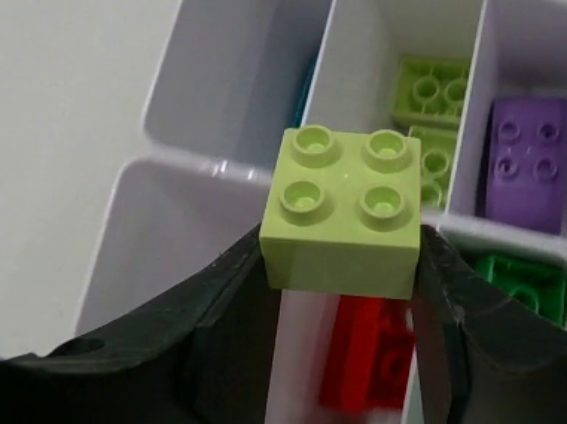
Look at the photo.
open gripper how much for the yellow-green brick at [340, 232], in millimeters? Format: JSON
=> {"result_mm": 32}
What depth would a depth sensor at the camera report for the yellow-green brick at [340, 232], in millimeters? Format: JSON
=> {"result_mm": 115}
